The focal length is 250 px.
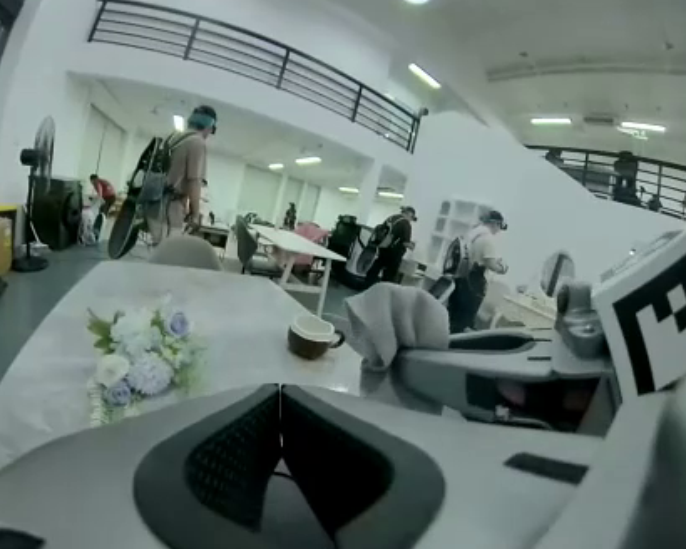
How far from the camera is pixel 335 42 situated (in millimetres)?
3351

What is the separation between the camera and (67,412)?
173 mm

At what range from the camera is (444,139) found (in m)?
4.155

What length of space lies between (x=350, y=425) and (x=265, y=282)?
89.6 cm

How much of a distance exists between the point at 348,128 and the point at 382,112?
91.4 cm

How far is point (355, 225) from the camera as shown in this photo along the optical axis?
3.848m

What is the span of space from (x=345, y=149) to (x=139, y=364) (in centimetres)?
449.5

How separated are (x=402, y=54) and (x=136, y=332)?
19.099 feet

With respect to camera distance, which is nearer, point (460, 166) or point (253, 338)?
point (253, 338)

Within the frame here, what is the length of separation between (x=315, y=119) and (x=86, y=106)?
146.62 inches

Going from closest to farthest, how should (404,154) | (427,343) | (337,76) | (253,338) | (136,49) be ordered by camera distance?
1. (427,343)
2. (253,338)
3. (136,49)
4. (337,76)
5. (404,154)

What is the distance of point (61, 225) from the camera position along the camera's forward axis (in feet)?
5.332

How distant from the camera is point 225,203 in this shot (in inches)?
191.09

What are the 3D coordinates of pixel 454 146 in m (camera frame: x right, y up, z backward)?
(1.958, 2.105, -4.017)

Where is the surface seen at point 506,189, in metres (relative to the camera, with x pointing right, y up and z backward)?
(2.407, 1.168, -3.444)

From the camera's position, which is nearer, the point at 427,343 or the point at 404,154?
the point at 427,343

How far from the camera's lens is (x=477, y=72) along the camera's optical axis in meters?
4.611

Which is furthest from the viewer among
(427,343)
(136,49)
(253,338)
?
(136,49)

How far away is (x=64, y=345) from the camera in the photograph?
24.9cm

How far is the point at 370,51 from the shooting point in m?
3.724

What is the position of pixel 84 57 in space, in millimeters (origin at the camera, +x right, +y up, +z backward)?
(-3136, 2887, -1497)

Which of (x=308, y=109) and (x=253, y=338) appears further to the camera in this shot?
(x=308, y=109)

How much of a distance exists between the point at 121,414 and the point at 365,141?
470.2 centimetres
